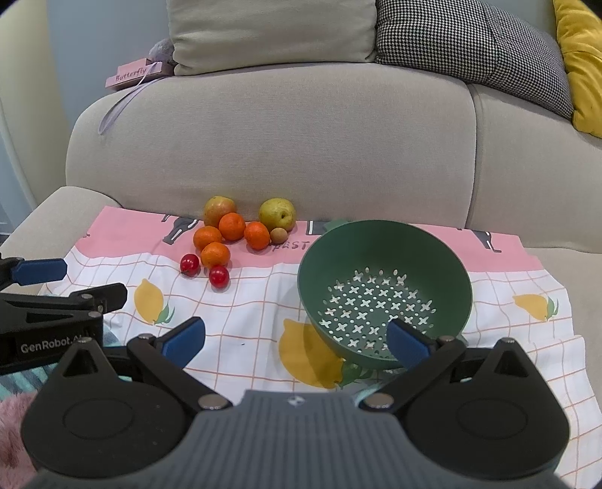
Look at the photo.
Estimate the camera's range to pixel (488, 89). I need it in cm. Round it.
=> The camera sees pixel (488, 89) at a depth of 39cm.
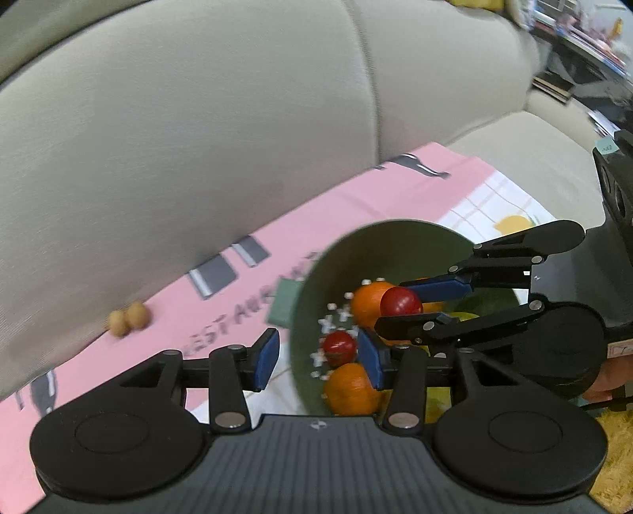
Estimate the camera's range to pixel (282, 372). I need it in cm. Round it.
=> The camera sees pixel (282, 372) at a depth of 23cm.
